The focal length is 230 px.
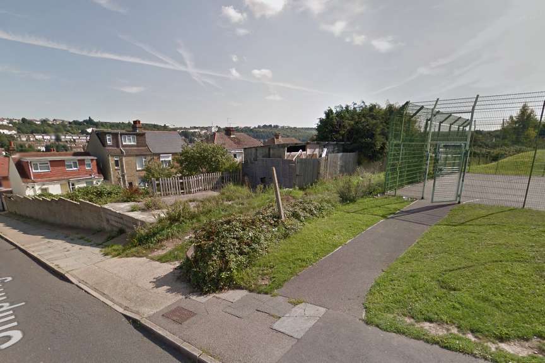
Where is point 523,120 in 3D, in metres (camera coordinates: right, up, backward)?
(7.75, 1.89, -7.12)

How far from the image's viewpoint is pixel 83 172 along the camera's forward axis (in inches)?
1099

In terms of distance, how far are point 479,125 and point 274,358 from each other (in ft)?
32.2

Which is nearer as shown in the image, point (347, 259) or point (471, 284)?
point (471, 284)

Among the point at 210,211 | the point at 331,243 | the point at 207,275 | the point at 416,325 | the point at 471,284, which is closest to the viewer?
the point at 416,325

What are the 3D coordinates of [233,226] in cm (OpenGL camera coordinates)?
(-96, -111, -573)

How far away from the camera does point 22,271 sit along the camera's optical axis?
7.49 meters

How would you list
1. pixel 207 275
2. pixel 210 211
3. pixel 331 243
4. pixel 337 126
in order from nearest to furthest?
pixel 207 275, pixel 331 243, pixel 210 211, pixel 337 126

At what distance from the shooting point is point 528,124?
704cm

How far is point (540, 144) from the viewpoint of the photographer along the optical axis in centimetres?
691

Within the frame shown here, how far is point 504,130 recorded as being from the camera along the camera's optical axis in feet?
24.8

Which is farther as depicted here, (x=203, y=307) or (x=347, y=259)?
(x=347, y=259)

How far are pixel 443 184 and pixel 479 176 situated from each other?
122 inches

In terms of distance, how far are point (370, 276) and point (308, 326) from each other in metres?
1.75

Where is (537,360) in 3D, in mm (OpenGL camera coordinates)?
(2723, -1837, -2379)

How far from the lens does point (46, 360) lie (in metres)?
3.45

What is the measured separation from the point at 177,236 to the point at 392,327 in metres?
6.75

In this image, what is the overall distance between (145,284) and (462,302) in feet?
20.1

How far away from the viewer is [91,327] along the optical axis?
4.07 metres

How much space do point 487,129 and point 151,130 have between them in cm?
3918

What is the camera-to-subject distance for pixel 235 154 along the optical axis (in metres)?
33.8

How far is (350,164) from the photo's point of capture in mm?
18219

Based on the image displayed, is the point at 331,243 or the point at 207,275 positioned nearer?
the point at 207,275
